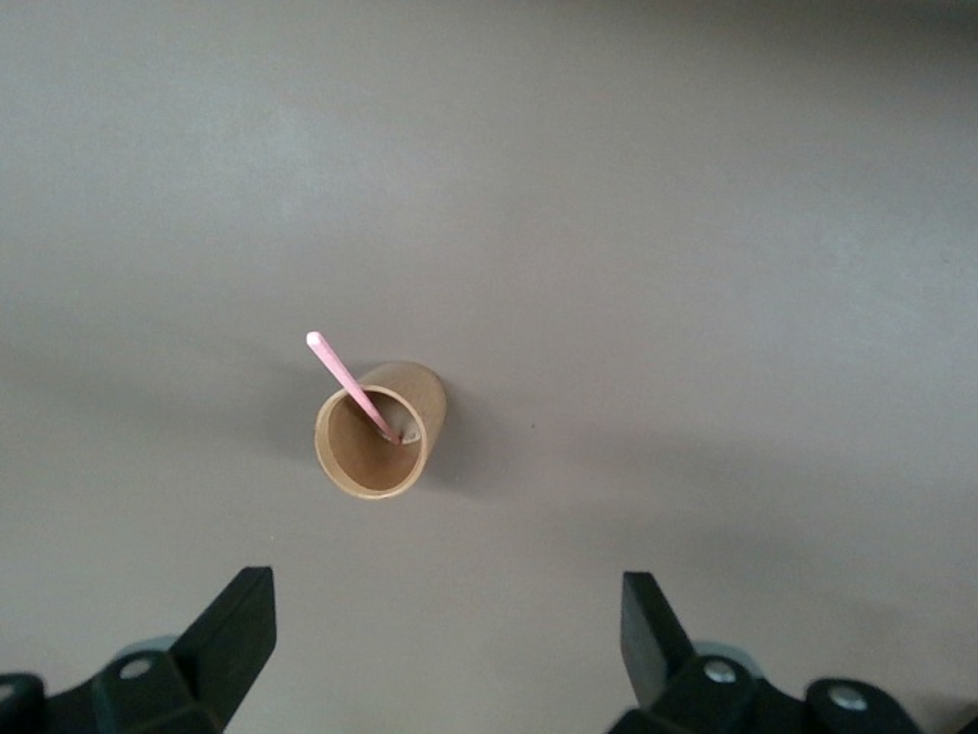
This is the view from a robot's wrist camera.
the pink chopstick axial distance ahead of gripper: 6.8 inches.
side shift to align with the wooden cup: Left 3.3 inches.
the wooden cup offset from the jaw tips along pointing direction: 11.6 inches.
offset from gripper axis to the pink chopstick: Left 3.4 inches and up 2.2 inches.
